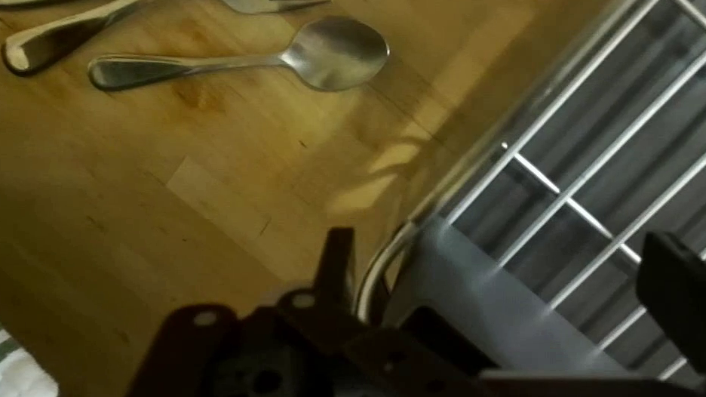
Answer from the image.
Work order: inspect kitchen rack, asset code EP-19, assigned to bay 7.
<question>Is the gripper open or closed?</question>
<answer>The gripper is open, with its black fingers apart.</answer>
<question>Measured from the camera, is the spot at (217, 41) farther than the spot at (658, 223)?</question>
<answer>yes</answer>
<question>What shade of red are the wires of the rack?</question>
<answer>They aren't red; they're silvery white.</answer>
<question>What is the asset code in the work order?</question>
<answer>EP-19</answer>
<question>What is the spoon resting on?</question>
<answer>The spoon is resting on a wooden surface.</answer>
